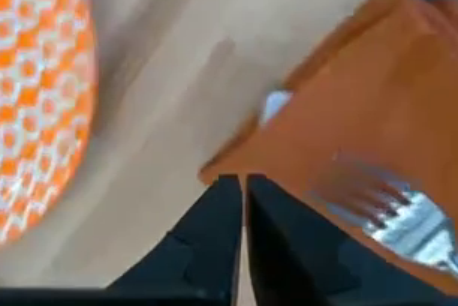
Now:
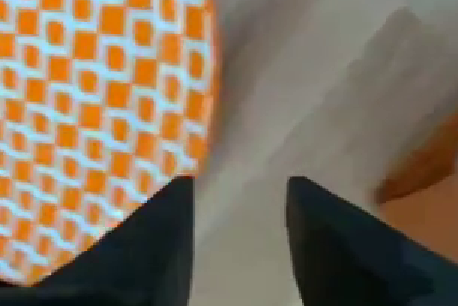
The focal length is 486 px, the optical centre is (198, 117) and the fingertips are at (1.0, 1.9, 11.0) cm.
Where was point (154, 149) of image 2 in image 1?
[53, 138]
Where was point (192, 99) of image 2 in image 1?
[80, 98]
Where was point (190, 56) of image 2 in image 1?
[80, 66]
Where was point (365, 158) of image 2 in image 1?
[203, 143]
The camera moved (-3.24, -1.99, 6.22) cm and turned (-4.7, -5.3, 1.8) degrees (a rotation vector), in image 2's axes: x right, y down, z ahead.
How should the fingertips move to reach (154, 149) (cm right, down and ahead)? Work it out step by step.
In image 1: (53, 138)
Lens distortion: small
Without the rotation = (53, 138) rotated by (4.7, 5.3, -1.8) degrees = (101, 102)
Parallax in x = 101 - 154 = -53 px
Pixels from centre = 101 - 198 = -97 px
Depth = (focal length * move right - pixels from centre * move ahead) / parallax = (486 * (-3.24) - (-97) * 6.22) / (-53) = (-1574.64 - (-603.34)) / (-53) = -971.3 / (-53) = 18.3 cm
Right of the camera = (x - centre x) * depth / focal length = (154 - 198) * 18.3 / 486 = -1.7 cm
Down from the camera = (y - centre y) * depth / focal length = (149 - 117) * 18.3 / 486 = 1.2 cm
Offset = (right, down, depth) - fingertips = (-1.7, 1.2, 18.3) - (1.0, 1.9, 11.0) = (-2.7, -0.7, 7.3) cm
Between the fingers? no
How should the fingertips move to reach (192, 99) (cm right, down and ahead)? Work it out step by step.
In image 1: (80, 98)
Lens distortion: small
Without the rotation = (80, 98) rotated by (4.7, 5.3, -1.8) degrees = (125, 62)
Parallax in x = 125 - 192 = -67 px
Pixels from centre = 125 - 198 = -73 px
Depth = (focal length * move right - pixels from centre * move ahead) / parallax = (486 * (-3.24) - (-73) * 6.22) / (-67) = (-1574.64 - (-454.06)) / (-67) = -1120.58 / (-67) = 16.7 cm
Right of the camera = (x - centre x) * depth / focal length = (192 - 198) * 16.7 / 486 = -0.2 cm
Down from the camera = (y - centre y) * depth / focal length = (99 - 117) * 16.7 / 486 = -0.6 cm
Offset = (right, down, depth) - fingertips = (-0.2, -0.6, 16.7) - (1.0, 1.9, 11.0) = (-1.2, -2.5, 5.7) cm
Between the fingers? no
